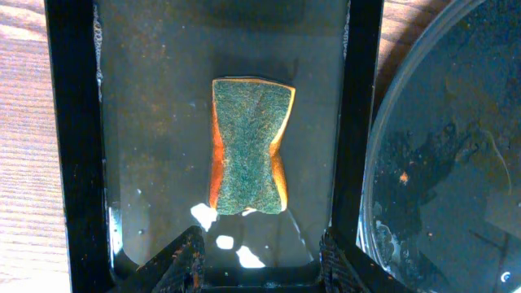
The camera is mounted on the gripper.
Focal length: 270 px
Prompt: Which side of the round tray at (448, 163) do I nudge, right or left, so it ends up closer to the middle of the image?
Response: right

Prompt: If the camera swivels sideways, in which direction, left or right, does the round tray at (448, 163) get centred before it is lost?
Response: right

